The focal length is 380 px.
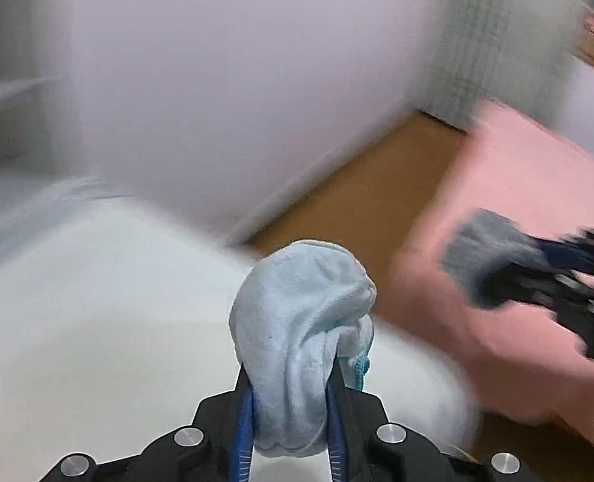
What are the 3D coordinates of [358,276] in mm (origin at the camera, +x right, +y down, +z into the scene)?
(19, 11, 117)

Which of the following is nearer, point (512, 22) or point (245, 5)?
point (245, 5)

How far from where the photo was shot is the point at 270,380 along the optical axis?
98 millimetres

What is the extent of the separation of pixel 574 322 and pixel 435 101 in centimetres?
281.3

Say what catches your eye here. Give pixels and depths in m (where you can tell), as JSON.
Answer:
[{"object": "pink bed", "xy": [549, 182]}, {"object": "white wall", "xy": [225, 30], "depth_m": 0.677}, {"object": "pale blue sock", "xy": [301, 328], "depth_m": 0.106}]

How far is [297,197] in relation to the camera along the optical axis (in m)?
1.453

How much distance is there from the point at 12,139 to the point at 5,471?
416 millimetres

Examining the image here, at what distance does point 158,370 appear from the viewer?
0.672ft

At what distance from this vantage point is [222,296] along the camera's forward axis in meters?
0.258

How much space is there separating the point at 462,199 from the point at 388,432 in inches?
35.93

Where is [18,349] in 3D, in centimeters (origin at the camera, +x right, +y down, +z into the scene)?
(-18.6, 6.8, 19.3)

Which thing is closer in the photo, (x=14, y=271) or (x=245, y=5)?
(x=14, y=271)

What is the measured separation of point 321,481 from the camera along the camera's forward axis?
168mm

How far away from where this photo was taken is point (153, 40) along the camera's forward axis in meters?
0.539

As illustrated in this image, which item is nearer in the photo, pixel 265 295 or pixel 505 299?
pixel 265 295

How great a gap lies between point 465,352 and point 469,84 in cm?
235.8

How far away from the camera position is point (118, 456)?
159mm

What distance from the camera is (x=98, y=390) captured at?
0.186 m
